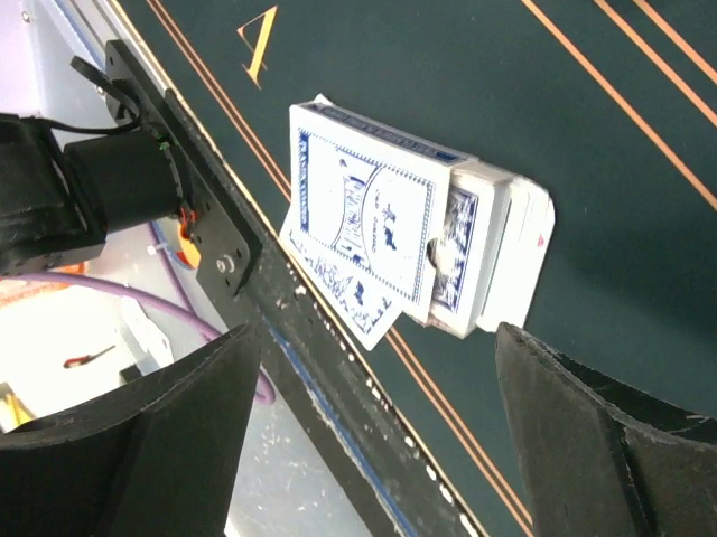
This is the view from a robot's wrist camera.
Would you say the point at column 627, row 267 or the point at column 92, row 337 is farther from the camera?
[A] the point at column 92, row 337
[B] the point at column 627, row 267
A
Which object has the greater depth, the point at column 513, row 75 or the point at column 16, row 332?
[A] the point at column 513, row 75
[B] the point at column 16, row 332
B
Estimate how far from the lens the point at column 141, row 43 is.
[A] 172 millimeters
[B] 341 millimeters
B
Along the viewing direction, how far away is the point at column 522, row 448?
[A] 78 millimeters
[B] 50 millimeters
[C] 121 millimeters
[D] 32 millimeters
C
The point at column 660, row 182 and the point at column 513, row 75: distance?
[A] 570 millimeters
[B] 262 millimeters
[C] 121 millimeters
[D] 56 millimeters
D
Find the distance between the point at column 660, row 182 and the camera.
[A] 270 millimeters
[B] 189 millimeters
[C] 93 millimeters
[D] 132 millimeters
D
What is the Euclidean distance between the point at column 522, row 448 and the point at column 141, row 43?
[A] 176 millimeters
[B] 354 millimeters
B
